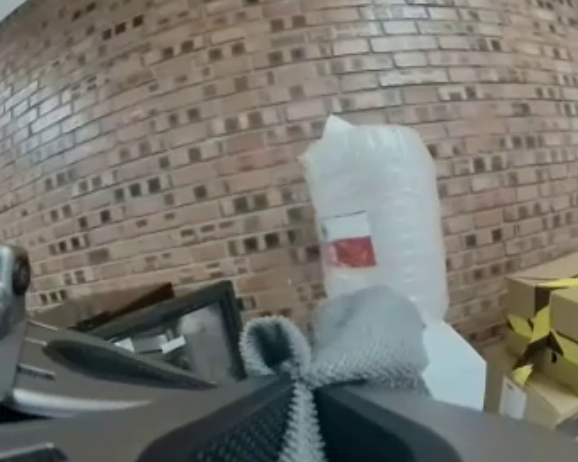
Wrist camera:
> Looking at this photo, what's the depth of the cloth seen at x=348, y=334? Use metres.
0.098 metres
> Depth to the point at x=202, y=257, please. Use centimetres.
81.2 centimetres
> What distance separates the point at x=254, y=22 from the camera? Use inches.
29.1 inches
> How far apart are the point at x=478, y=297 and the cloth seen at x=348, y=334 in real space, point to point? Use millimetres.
945 millimetres
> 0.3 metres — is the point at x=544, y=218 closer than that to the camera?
Nope
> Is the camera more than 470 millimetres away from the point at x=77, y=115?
Yep
